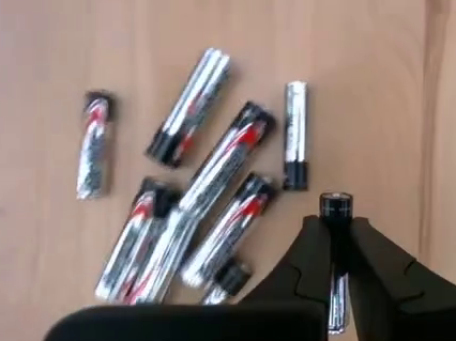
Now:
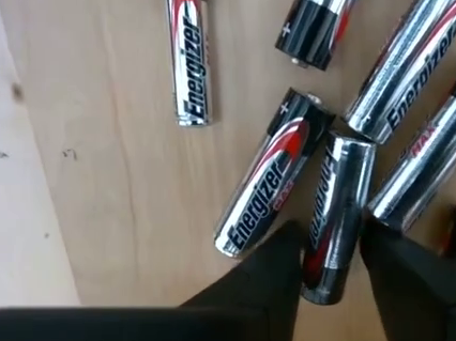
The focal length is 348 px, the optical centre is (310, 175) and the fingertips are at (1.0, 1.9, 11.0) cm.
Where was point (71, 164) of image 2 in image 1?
out of view
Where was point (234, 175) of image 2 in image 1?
[113, 235]
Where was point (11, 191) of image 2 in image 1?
out of view
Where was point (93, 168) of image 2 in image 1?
[13, 222]
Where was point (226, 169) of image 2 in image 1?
[110, 230]
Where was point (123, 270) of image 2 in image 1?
[18, 304]
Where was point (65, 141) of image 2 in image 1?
out of view
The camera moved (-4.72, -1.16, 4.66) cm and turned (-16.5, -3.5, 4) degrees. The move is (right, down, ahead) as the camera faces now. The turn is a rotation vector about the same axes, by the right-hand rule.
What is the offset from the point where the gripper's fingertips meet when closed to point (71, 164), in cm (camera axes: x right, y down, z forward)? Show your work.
In image 1: out of view, so can't triangulate
Estimated depth: about 9.4 cm
Right of the camera = (x - centre x) * depth / focal length = (71 - 310) * 9.4 / 348 = -6.5 cm
Down from the camera = (y - centre y) * depth / focal length = (164 - 175) * 9.4 / 348 = -0.3 cm
From the fingertips = (right, down, depth) - fingertips = (-6.5, -0.3, 9.4) - (1.0, 1.9, 11.0) = (-7.5, -2.2, -1.6) cm
Would closing now pinch that exact spot? no
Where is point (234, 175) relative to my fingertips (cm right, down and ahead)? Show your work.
In image 1: (113, 235)
Lens distortion: small
Without the rotation = (113, 235) rotated by (16.5, 3.5, -4) degrees = (143, 146)
Disparity in x = 143 - 234 = -91 px
Pixels from centre = 143 - 310 = -167 px
Depth = (focal length * move right - pixels from centre * move ahead) / disparity = (348 * (-4.72) - (-167) * 4.66) / (-91) = (-1642.56 - (-778.22)) / (-91) = -864.34 / (-91) = 9.5 cm
Right of the camera = (x - centre x) * depth / focal length = (234 - 310) * 9.5 / 348 = -2.1 cm
Down from the camera = (y - centre y) * depth / focal length = (175 - 175) * 9.5 / 348 = 0.0 cm
From the fingertips = (right, down, depth) - fingertips = (-2.1, 0.0, 9.5) - (1.0, 1.9, 11.0) = (-3.1, -1.9, -1.5) cm
Would closing now pinch that exact spot? no
